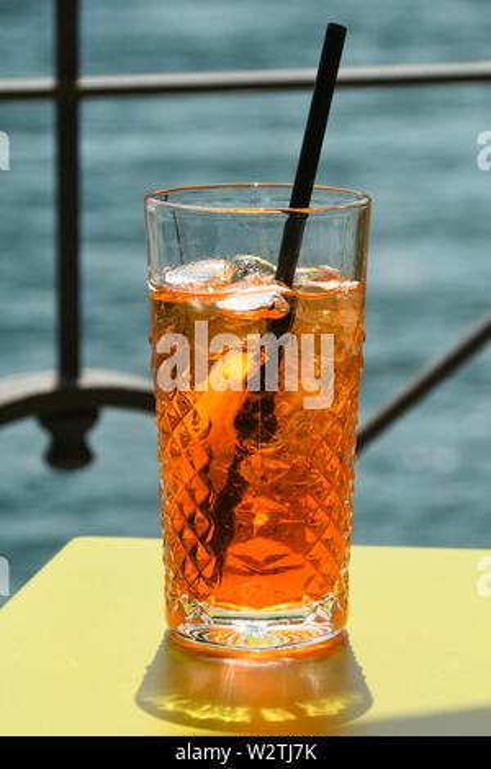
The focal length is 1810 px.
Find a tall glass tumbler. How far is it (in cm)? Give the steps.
Pixel: (257, 409)
Edge pixels: (254, 184), (257, 648)
Span in the image = √((257 − 254)² + (648 − 184)²) = 464 px
Actual span ≈ 15.4 cm
Depth = focal length × actual span ÷ span in the image = 1810 × 15.4 ÷ 464 = 60.1 cm
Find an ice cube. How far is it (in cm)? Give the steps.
Pixel: (254, 303)
Edge pixels: (216, 305), (287, 301)
Span in the image = √((287 − 216)² + (305 − 301)²) = 71 px
Actual span ≈ 2.3 cm
Depth = focal length × actual span ÷ span in the image = 1810 × 2.3 ÷ 71 = 58.6 cm
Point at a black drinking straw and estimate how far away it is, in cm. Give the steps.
Pixel: (288, 260)
Edge pixels: (215, 580), (337, 25)
Span in the image = √((337 − 215)² + (580 − 25)²) = 568 px
Actual span ≈ 18.6 cm
Depth = focal length × actual span ÷ span in the image = 1810 × 18.6 ÷ 568 = 59.3 cm
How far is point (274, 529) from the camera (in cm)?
59.6
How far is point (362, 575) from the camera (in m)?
0.674
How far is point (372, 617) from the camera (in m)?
0.638
